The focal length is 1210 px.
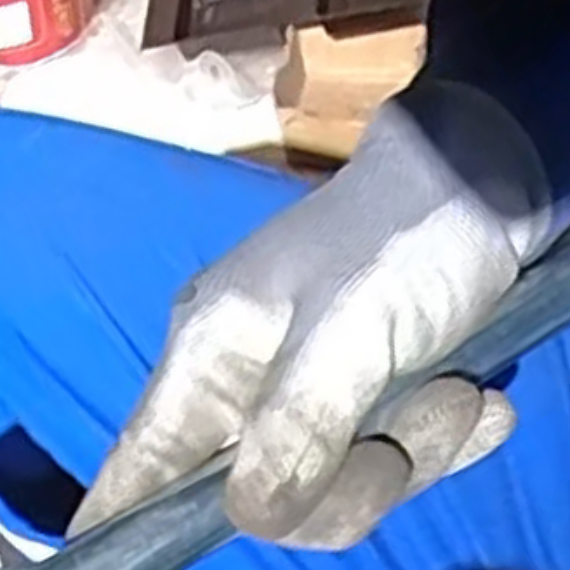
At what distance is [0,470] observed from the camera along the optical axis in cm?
43.0

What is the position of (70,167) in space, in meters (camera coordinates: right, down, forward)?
(-0.079, -0.043, 0.441)

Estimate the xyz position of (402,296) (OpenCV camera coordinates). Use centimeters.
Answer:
(2.8, 0.3, 29.4)

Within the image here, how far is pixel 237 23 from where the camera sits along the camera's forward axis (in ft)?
3.997

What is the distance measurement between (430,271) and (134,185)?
175mm

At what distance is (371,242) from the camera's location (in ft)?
0.995

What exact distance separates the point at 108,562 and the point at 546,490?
183 mm

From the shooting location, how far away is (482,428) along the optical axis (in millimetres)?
323

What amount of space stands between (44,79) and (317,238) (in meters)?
1.054

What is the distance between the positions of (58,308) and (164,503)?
0.147 m

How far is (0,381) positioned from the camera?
42.1cm

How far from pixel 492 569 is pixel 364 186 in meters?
0.157

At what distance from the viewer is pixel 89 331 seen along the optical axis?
42.6cm

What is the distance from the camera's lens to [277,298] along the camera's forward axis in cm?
30.7

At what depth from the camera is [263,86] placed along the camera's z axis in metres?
1.236

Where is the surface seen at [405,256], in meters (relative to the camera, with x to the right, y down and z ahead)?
(0.029, -0.007, 0.299)

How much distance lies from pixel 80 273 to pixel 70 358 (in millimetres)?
31

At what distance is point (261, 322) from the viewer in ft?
1.010
